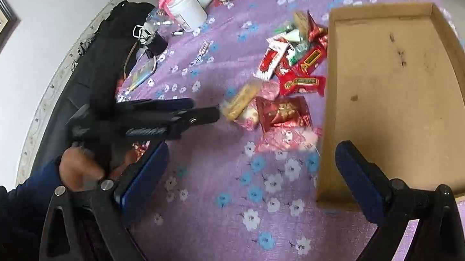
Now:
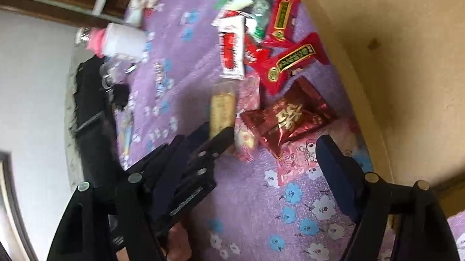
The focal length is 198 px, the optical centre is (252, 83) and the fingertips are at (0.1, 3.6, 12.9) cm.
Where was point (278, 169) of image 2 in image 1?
[260, 141]
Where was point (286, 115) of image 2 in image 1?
[285, 107]
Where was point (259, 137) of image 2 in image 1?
[260, 115]
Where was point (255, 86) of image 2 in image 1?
[276, 89]
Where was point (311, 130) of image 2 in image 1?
[293, 126]
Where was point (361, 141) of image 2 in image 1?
[319, 144]
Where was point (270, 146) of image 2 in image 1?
[264, 123]
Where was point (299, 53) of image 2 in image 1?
[309, 80]
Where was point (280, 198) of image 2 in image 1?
[247, 164]
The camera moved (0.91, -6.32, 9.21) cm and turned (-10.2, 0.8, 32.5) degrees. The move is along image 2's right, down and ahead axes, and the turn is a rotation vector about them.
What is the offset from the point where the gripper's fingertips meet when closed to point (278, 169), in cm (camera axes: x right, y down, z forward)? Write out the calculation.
Match in image 1: (260, 141)
Lens distortion: small
Without the rotation = (260, 141) rotated by (10.2, -0.8, -32.5) degrees = (277, 94)
Shift in y = 94 - 169 = -75 px
Pixels from centre = 94 - 83 = 11 px
Depth = (focal length * move down - pixels from centre * move ahead) / shift = (198 * (-6.32) - 11 * 9.21) / (-75) = (-1251.36 - 101.31) / (-75) = -1352.67 / (-75) = 18.0 cm
Right of the camera ~ 2.6 cm
Down from the camera ~ 8.4 cm
From the fingertips = (right, down, depth) - fingertips = (2.6, 8.4, 18.0) - (0.1, 3.6, 12.9) = (2.5, 4.8, 5.1) cm
Between the fingers? no
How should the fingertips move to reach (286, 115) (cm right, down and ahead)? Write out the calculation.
Match in image 1: (285, 107)
Lens distortion: small
Without the rotation = (285, 107) rotated by (10.2, -0.8, -32.5) degrees = (280, 53)
Shift in y = 53 - 115 = -62 px
Pixels from centre = 53 - 83 = -30 px
Depth = (focal length * move down - pixels from centre * move ahead) / shift = (198 * (-6.32) - (-30) * 9.21) / (-62) = (-1251.36 - (-276.3)) / (-62) = -975.06 / (-62) = 15.7 cm
Right of the camera = (x - centre x) * depth / focal length = (286 - 252) * 15.7 / 198 = 2.7 cm
Down from the camera = (y - centre y) * depth / focal length = (115 - 83) * 15.7 / 198 = 2.5 cm
From the fingertips = (right, down, depth) - fingertips = (2.7, 2.5, 15.7) - (0.1, 3.6, 12.9) = (2.6, -1.1, 2.8) cm
Between the fingers? no
